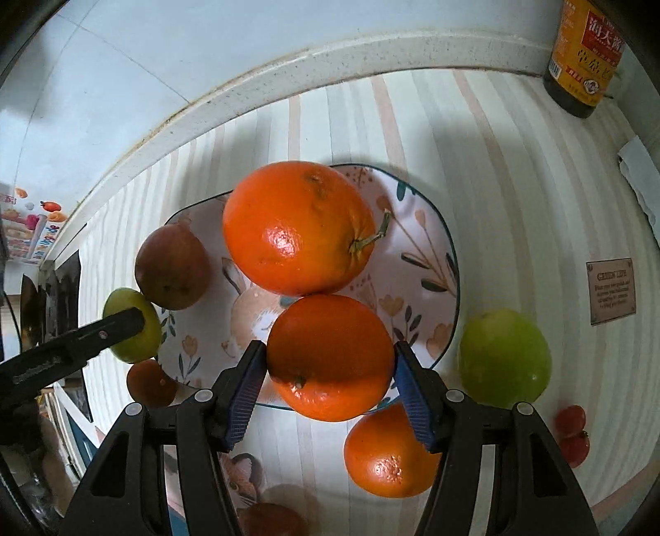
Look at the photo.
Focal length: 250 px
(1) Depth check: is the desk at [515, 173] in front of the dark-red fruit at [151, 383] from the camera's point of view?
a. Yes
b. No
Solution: a
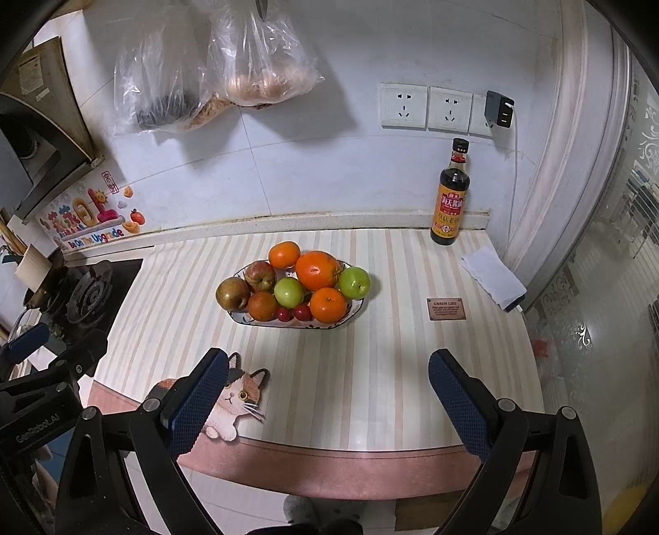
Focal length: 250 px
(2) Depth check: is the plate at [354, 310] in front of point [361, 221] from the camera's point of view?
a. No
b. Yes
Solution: b
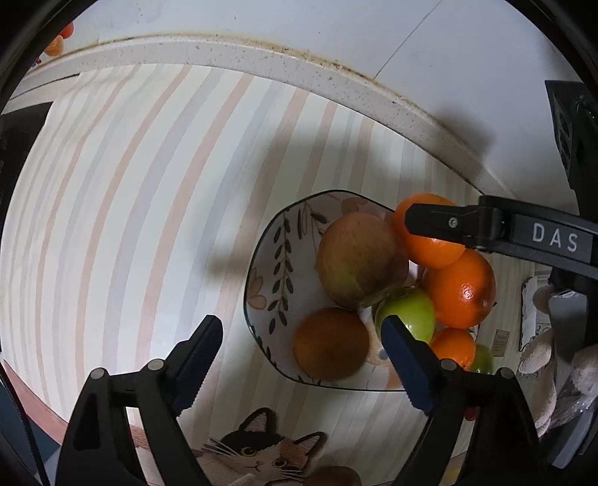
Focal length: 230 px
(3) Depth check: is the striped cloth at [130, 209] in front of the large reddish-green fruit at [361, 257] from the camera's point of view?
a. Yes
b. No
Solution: b
